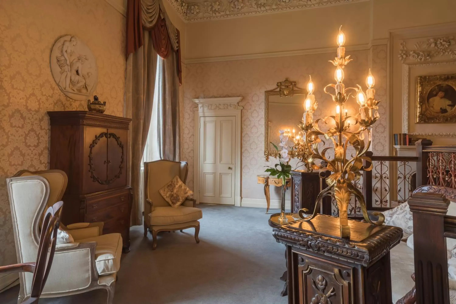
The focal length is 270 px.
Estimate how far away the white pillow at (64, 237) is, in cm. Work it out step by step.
Endpoints: (56, 240), (73, 240)
Physical size ~ 13.5 cm
Size in pixels = 73 - 56 = 17 px
Distance = focal length * physical size / size in pixels = 270 * 13.5 / 17 = 214.4 cm
